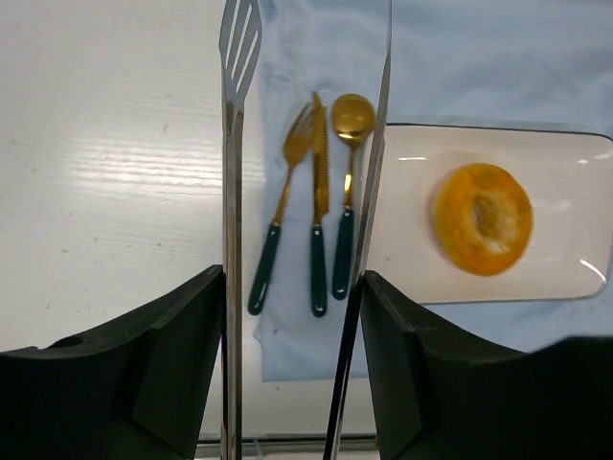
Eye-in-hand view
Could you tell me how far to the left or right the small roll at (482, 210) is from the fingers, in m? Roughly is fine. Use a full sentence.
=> The left/right gap between the gripper fingers and the small roll at (482, 210) measures 0.15 meters right.
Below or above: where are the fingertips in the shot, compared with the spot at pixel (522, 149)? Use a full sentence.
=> The fingertips appear below the spot at pixel (522, 149) in the shot.
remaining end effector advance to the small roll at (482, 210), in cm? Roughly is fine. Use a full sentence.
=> Projected onto the approach axis, the distance from the fingertips to the small roll at (482, 210) comes to 13 centimeters.
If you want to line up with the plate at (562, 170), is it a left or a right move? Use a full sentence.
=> The lateral correction needed for the plate at (562, 170) is to the right.
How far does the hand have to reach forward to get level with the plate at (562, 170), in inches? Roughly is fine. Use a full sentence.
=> The plate at (562, 170) lies ahead of the gripper tips, along the gripper axis, by 7 inches.
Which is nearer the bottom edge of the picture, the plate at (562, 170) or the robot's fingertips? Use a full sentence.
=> The robot's fingertips are closer to the bottom edge than the plate at (562, 170).
